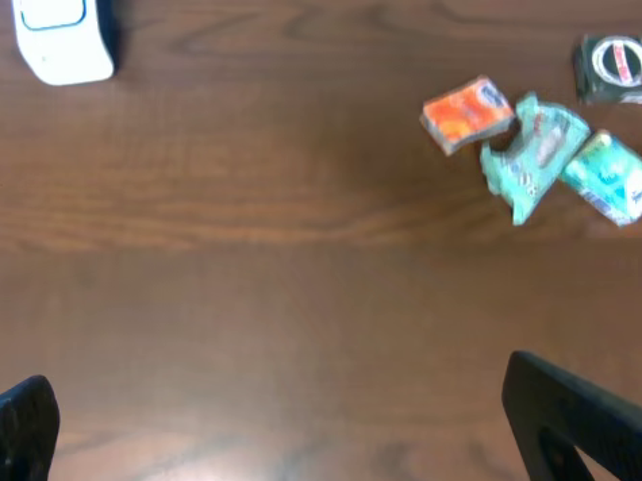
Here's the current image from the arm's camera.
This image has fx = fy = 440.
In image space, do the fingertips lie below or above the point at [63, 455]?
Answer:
Above
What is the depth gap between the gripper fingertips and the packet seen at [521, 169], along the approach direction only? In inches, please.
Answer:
12.8 in
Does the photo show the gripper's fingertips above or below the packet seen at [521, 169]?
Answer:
Below
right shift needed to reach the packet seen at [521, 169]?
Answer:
Yes
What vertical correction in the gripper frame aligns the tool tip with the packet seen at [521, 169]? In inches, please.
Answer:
Down 1.4 in
